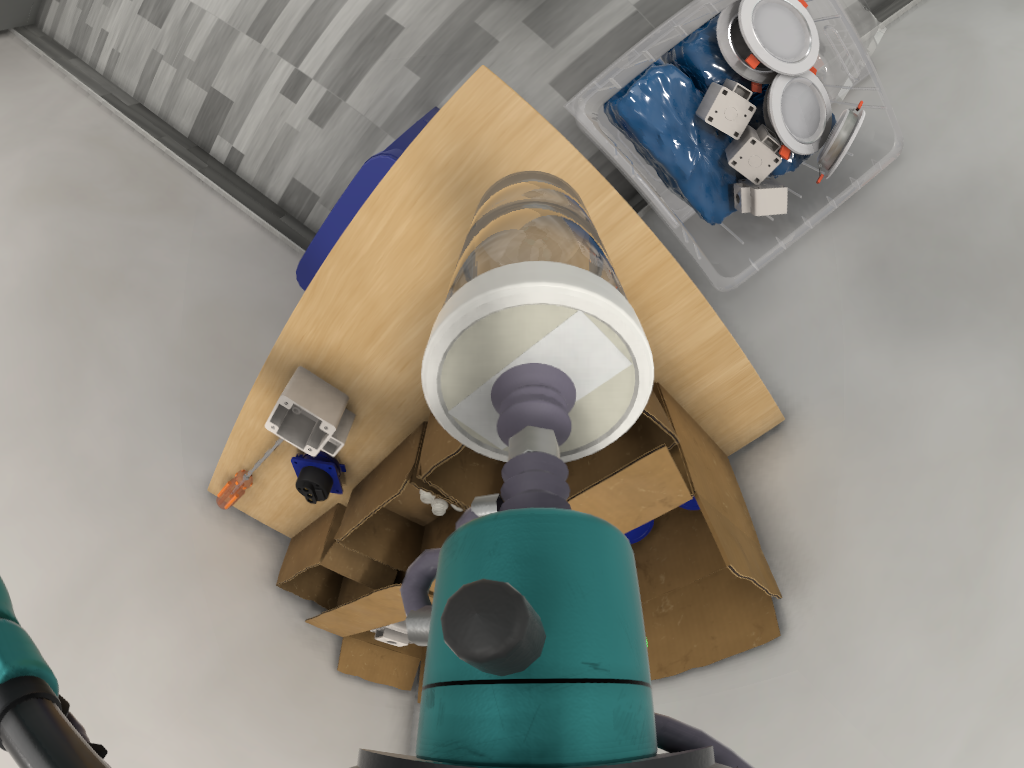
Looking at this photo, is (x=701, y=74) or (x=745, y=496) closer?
(x=745, y=496)

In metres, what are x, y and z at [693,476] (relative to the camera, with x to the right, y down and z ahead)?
(0.122, 0.062, 0.263)

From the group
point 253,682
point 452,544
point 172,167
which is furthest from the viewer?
point 172,167

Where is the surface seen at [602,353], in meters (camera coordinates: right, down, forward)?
(0.024, -0.008, 0.111)

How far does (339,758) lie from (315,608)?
230mm

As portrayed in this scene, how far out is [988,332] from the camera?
0.20 m

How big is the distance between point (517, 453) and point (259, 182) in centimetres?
117.0

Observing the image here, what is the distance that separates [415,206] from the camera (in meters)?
0.25

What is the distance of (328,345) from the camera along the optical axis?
31.7 centimetres

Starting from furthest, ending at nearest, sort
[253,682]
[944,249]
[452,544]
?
[253,682] > [944,249] > [452,544]

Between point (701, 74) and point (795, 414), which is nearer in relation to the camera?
point (795, 414)

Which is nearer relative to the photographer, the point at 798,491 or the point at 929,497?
the point at 929,497

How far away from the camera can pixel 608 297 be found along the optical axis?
0.339 ft

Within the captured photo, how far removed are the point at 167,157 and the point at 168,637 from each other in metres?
1.06

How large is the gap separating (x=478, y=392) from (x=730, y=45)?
0.54 metres

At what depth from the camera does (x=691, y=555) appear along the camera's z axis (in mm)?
358

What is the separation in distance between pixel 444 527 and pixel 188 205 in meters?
0.91

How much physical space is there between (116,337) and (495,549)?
0.76 m

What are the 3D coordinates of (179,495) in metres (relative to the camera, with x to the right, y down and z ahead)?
(-0.466, 0.156, 0.451)

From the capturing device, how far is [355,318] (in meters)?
0.30

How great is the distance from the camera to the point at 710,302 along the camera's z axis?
0.55 metres

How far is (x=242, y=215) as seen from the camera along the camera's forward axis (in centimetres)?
83.2

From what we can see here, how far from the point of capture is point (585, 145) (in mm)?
855
